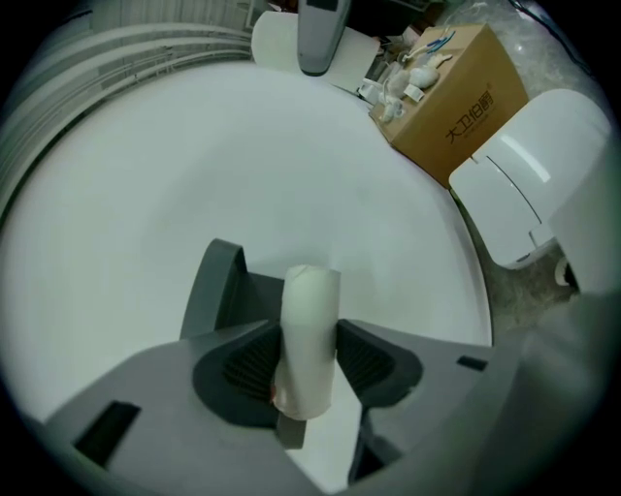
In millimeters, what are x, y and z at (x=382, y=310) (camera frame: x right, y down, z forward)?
(124, 108, 225)

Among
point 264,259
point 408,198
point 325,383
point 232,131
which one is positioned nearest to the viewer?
point 325,383

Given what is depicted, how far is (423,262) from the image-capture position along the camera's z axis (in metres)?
0.32

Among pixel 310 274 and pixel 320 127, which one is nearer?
pixel 310 274

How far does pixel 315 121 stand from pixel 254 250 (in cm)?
51.3

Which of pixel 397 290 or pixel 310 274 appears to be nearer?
pixel 310 274

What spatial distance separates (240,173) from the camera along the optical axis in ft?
0.76

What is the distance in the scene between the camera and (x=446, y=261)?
0.37 m

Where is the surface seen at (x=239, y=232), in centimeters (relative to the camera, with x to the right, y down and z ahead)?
(-10.1, -2.1, 19.4)

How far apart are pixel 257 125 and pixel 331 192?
0.939ft

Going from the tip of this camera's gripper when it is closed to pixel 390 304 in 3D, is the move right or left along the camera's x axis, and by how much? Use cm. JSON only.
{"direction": "right", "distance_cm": 13.6}

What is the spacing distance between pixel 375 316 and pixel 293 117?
59.7 cm

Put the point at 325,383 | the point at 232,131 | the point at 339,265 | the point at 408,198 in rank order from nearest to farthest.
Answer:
the point at 325,383 < the point at 339,265 < the point at 232,131 < the point at 408,198

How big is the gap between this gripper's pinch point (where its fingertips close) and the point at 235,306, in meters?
0.11

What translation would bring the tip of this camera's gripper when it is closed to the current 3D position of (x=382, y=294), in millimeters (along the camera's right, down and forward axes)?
(120, 29, 128)

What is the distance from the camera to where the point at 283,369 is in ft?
0.29

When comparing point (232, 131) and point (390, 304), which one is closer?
point (390, 304)

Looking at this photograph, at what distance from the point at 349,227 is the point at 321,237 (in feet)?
0.22

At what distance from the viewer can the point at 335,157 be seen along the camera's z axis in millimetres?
354

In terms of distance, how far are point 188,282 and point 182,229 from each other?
0.08m

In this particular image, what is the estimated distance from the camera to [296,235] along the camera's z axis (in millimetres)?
224

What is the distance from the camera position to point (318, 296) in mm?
93

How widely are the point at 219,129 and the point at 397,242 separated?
50.3cm

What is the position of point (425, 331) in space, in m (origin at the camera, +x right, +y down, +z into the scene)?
(0.247, 0.181, 0.241)

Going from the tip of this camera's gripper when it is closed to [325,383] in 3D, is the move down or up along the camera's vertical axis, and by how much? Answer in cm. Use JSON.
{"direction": "down", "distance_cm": 4.8}

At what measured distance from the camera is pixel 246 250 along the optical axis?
19.0 centimetres

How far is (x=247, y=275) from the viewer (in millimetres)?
174
